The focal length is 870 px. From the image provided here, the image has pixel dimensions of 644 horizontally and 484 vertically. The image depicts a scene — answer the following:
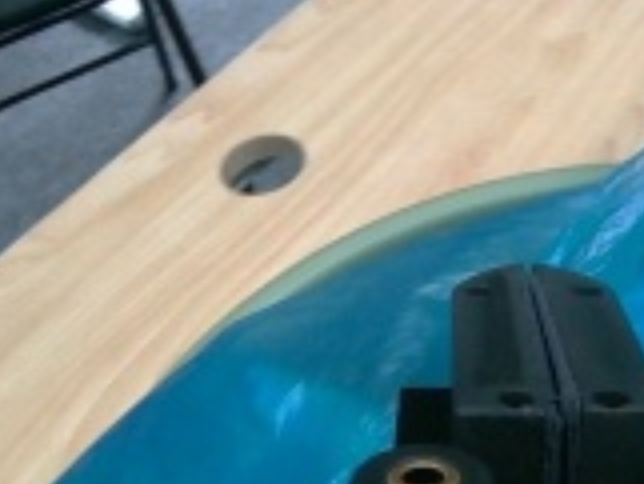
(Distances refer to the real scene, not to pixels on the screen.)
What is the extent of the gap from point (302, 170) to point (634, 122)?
190 millimetres

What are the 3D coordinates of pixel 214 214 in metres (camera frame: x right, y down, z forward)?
(-0.058, -0.014, 0.497)

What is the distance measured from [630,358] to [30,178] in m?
1.528

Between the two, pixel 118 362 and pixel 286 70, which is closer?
pixel 118 362

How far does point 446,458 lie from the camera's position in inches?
2.94

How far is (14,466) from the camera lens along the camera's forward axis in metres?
0.413

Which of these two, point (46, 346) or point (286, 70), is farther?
point (286, 70)

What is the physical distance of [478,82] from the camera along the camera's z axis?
0.526 metres

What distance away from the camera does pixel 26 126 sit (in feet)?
5.313

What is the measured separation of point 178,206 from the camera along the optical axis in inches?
20.01

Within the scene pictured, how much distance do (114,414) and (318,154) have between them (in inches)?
7.38

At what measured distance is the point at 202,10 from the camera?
1.754 m

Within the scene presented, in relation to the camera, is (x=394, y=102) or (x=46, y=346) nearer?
(x=46, y=346)

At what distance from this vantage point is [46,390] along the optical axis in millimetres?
440

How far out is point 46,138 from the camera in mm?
1585

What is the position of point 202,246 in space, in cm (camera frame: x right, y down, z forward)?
(-6.3, 0.3, 48.3)

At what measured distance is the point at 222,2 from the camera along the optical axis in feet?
5.782

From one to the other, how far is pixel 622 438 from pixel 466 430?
0.047ft

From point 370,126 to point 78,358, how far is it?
20.8cm

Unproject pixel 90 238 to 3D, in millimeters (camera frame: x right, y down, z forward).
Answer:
(-126, -1, 505)

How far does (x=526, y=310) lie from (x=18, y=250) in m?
0.449
